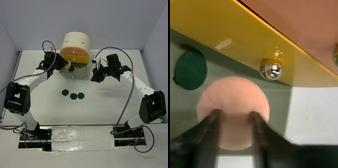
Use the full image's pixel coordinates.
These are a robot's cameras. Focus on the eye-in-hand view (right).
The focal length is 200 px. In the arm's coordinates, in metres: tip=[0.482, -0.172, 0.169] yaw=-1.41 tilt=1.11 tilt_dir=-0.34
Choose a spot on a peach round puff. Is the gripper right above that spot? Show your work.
Peach round puff: at (233, 104)
Spot straight below the gripper: (235, 115)
Error right in the image ≈ -0.008 m
Error up in the image ≈ 0.008 m
Image right, in the arm's axes = (cos(yaw), sin(yaw)) = (cos(-1.41), sin(-1.41)) = (0.160, -0.987)
Image up, in the arm's axes = (-sin(yaw), cos(yaw)) = (0.987, 0.160)
Move = error right × image right + error up × image up = -0.008 × (0.160, -0.987) + 0.008 × (0.987, 0.160) = (0.007, 0.009) m
Target = tip + move = (0.482, -0.172) + (0.007, 0.009) = (0.489, -0.163) m
Distance to move = √(0.007² + 0.009²) = 0.011 m
Lined up (within 0.02 m)? 0.011 < 0.02, so yes
